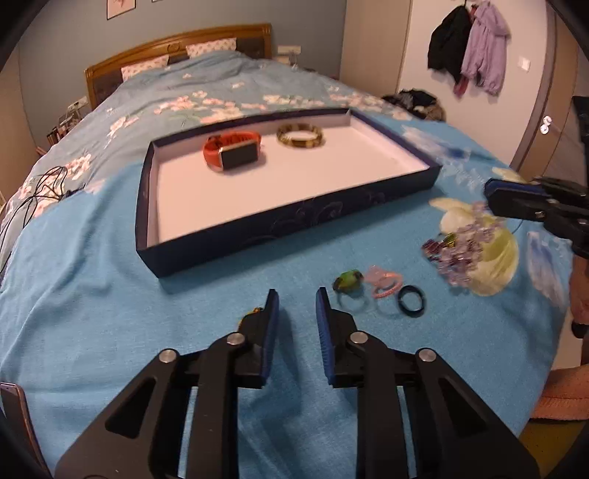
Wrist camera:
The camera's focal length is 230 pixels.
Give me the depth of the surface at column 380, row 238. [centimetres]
17.3 centimetres
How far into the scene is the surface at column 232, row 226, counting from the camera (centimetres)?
13.6 centimetres
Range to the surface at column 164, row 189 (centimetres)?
20.0 centimetres
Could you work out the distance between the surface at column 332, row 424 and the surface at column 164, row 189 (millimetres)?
241 millimetres
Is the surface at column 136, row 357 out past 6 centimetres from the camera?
Yes
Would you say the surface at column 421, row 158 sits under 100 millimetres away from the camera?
No
